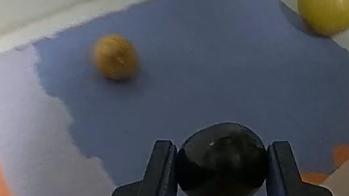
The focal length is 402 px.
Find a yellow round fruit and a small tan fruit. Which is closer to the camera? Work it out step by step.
Yellow round fruit: pixel (330, 1), depth: about 26.7 cm
Small tan fruit: pixel (115, 57), depth: about 22.7 cm
Comparison: 22.7 < 26.7
Answer: small tan fruit
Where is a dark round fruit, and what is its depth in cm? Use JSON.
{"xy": [223, 172], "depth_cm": 10.8}
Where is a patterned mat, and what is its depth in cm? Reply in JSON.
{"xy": [213, 51], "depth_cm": 26.7}
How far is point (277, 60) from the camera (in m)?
0.267
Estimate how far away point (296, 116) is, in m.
0.234
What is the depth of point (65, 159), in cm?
19.4
